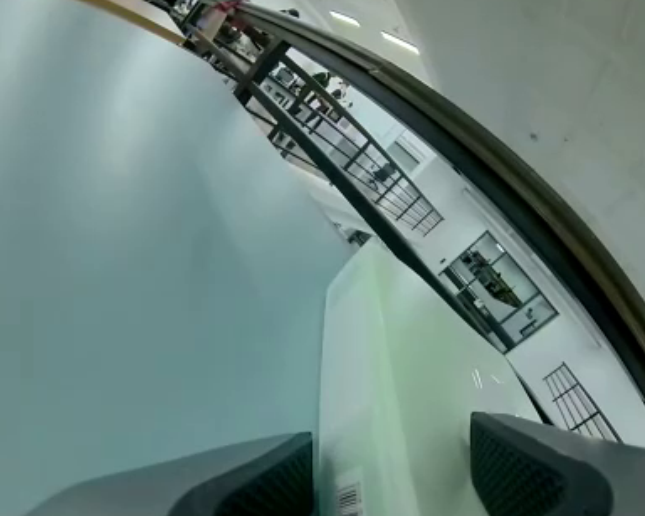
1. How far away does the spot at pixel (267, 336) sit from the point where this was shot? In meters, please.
0.155 meters
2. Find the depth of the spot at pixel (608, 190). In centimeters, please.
214.7 centimeters
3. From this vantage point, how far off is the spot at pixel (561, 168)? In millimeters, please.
2832 millimeters
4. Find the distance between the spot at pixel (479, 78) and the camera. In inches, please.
113.9 inches
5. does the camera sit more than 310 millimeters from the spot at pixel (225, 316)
no
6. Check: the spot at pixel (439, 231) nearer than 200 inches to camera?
no
